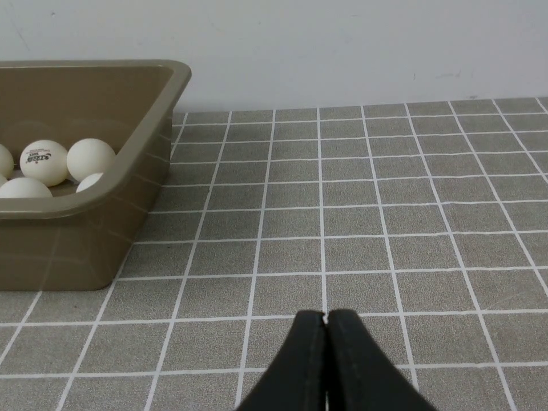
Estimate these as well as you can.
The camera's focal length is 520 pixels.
**For the surface at (478, 237) and the surface at (260, 109), which is farther from the camera? Reply in plain English.**
Of the pair the surface at (478, 237) and the surface at (260, 109), the one farther out is the surface at (260, 109).

**Based on this photo, what's the distance between the surface at (478, 237) and the surface at (260, 109)? Reply in plain English.**
Taking depth into account, the surface at (478, 237) and the surface at (260, 109) are 29.5 cm apart.

**Where along the depth axis is the surface at (161, 294), counting from the camera? Reply in plain English.**
From where the picture was taken, the surface at (161, 294) is about 35.4 cm away.

**what is distance of the surface at (387, 291) to the camera
Reply in plain English.**
In this image, the depth of the surface at (387, 291) is roughly 33.8 cm.

